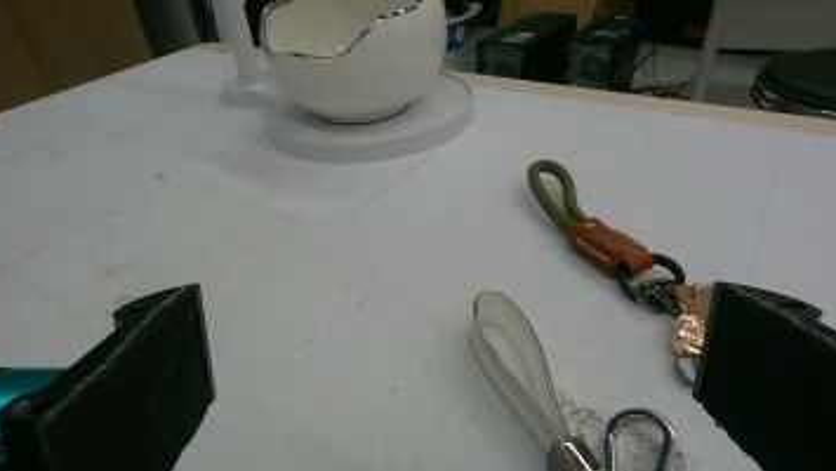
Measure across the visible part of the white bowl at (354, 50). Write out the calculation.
Real size ≈ 12.0 cm
Edges: (269, 61), (441, 61)
Size in the image = 441 - 269 = 172 px
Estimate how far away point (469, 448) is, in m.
0.18
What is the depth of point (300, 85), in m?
0.35
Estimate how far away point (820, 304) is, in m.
0.21
